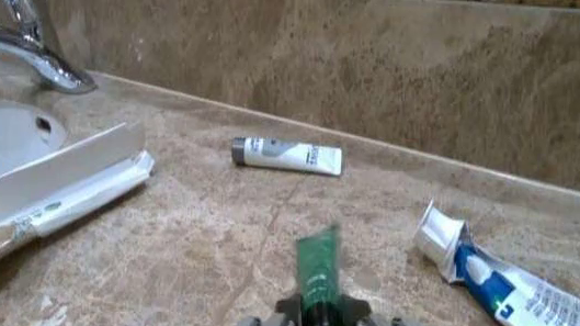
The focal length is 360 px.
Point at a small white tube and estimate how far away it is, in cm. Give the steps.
Location: (272, 153)
Edge pixels: (231, 148), (341, 161)
Apparent size = √((341 − 231)² + (161 − 148)²) = 111 px
Real size ≈ 11.6 cm
Distance = focal length × real size ÷ apparent size = 360 × 11.6 ÷ 111 = 37.6 cm
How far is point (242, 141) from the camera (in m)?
0.37
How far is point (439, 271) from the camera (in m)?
0.26
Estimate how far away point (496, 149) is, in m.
0.35
